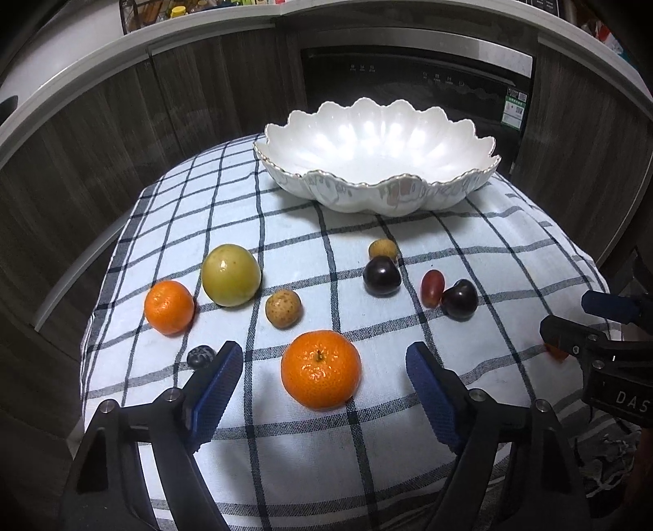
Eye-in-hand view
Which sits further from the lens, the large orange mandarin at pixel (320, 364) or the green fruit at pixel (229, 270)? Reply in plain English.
The green fruit is deeper.
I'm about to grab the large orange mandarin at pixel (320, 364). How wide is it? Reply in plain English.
It measures about 4.4 cm.
